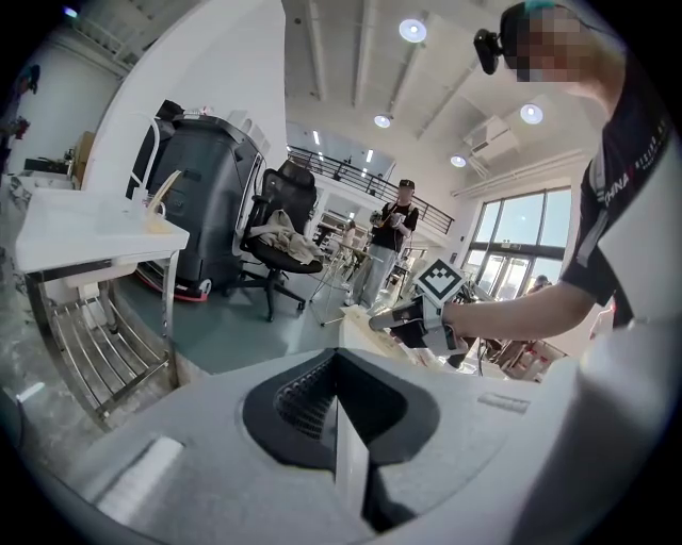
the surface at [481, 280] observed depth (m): 4.0
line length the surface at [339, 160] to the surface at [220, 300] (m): 6.9
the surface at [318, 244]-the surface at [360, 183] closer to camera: surface at [318, 244]
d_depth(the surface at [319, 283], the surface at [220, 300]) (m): 1.4
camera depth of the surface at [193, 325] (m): 0.6
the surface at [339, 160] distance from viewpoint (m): 5.9
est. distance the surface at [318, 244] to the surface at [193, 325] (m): 1.0
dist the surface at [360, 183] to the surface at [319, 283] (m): 5.1
